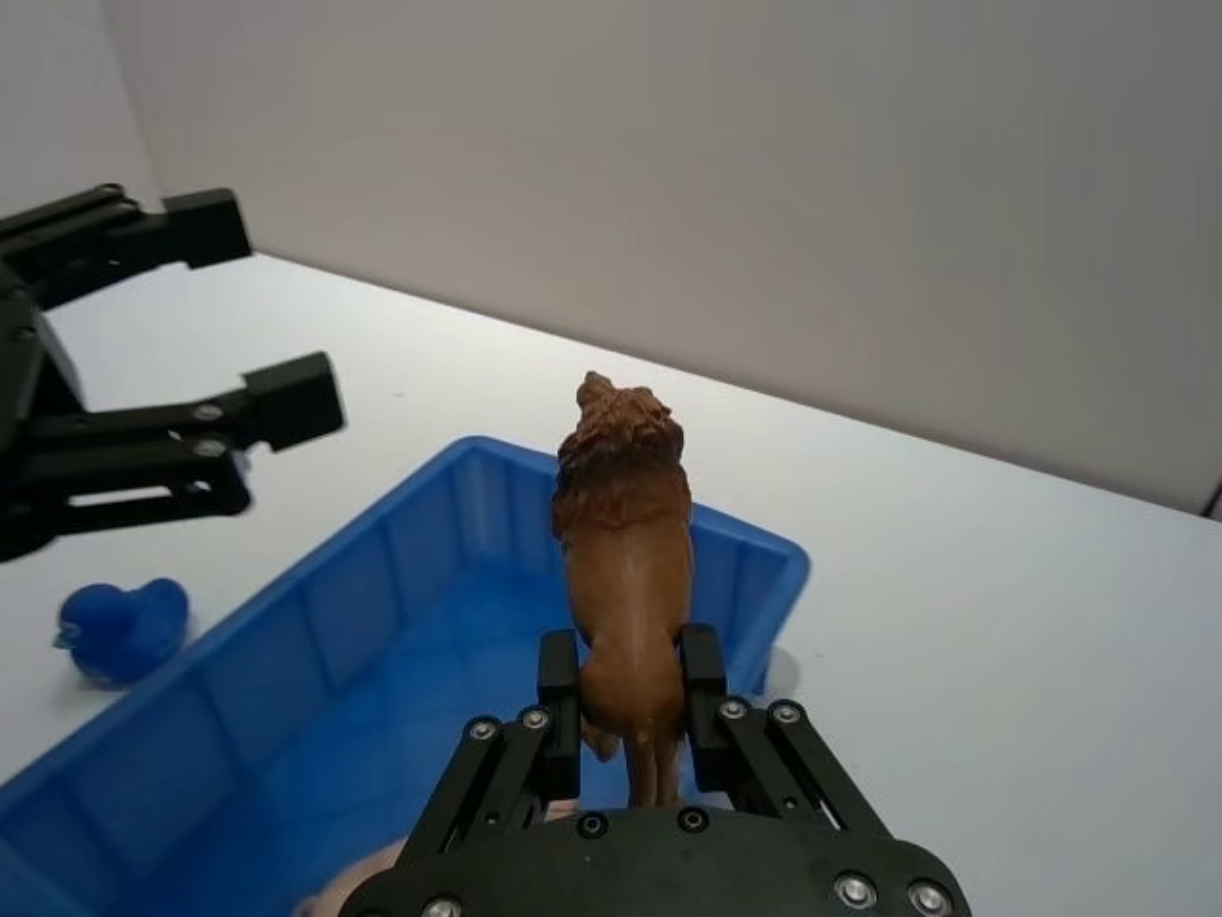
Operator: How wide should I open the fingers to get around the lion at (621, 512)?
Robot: ~2.8 cm
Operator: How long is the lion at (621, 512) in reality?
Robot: ~7.9 cm
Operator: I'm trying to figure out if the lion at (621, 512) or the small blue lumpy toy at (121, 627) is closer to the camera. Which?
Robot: the lion
